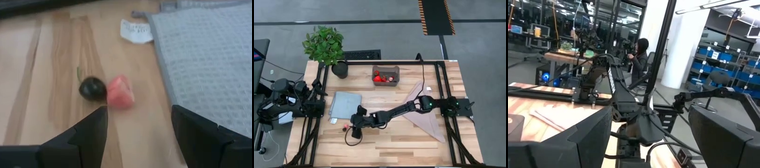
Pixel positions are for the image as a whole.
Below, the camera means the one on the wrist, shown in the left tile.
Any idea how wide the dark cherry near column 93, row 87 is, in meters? 0.025m
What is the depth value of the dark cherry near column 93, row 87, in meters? 0.148m
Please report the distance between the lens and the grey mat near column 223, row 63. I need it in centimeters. 16.1cm
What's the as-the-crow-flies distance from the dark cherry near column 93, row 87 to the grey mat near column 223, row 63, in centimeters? 13.1cm
